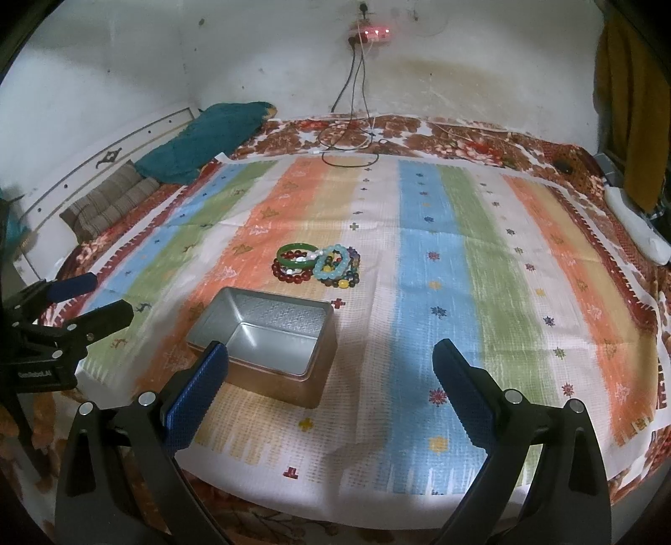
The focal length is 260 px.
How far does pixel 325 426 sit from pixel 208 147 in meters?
0.989

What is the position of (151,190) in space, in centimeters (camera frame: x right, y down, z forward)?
(-67.5, -31.2, 73.9)

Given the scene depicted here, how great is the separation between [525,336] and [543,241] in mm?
283

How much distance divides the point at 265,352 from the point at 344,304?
0.123 meters

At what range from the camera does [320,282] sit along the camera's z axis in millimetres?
384

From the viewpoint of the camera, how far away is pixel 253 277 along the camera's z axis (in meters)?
0.396

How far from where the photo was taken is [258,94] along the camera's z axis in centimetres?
98.0

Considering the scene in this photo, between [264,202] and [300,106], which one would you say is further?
[300,106]

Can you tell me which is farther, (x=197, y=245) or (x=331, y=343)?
(x=197, y=245)

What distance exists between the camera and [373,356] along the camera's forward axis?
0.910 ft

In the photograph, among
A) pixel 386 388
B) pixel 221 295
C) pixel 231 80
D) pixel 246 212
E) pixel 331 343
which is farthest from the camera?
pixel 231 80

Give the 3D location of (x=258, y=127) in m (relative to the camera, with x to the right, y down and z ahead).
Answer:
(-0.346, -0.673, 1.005)

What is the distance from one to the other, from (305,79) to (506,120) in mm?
908

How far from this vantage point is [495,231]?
446 mm

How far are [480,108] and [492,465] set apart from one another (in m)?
1.209

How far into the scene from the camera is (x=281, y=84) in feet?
3.063

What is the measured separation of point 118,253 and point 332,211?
0.550 metres

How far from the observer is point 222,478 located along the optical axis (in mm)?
173

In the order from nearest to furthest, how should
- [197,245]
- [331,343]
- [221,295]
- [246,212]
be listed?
[331,343] → [221,295] → [197,245] → [246,212]

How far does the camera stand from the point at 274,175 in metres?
0.686

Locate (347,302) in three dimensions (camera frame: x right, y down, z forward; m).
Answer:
(0.017, 0.037, 0.351)

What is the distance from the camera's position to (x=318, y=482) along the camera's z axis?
0.174m
